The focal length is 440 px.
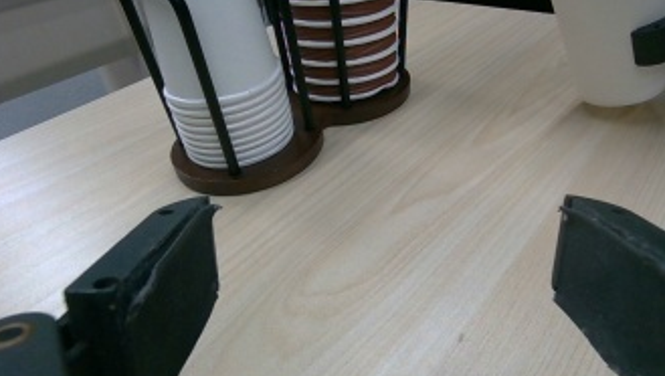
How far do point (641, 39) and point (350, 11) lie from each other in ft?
0.566

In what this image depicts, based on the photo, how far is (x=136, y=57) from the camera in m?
1.558

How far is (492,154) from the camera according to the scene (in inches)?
10.97

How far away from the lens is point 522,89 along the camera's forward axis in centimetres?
34.1

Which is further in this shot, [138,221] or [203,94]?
[138,221]

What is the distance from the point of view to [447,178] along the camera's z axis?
0.867 ft

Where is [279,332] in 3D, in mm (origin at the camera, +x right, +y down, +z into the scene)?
(-23, 64, 194)

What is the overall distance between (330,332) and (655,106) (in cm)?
28.2

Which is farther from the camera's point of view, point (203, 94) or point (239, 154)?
point (239, 154)

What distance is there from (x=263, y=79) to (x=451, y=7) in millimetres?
354

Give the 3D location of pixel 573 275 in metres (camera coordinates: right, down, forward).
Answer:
(0.049, 0.018, 0.086)

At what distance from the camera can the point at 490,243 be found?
219 millimetres

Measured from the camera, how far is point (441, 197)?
0.826ft

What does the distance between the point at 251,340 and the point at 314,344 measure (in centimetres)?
2.8

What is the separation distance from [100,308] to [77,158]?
0.326m

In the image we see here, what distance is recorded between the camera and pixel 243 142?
27.0cm

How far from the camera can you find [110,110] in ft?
1.344

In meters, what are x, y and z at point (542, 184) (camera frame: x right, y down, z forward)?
(0.122, -0.002, 0.249)

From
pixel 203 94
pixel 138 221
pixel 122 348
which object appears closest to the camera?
pixel 122 348

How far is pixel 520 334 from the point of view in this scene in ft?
0.580

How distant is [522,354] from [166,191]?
23.0cm

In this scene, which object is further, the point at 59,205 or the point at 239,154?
the point at 59,205

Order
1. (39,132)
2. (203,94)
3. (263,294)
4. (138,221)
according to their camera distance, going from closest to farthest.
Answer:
(263,294) < (203,94) < (138,221) < (39,132)
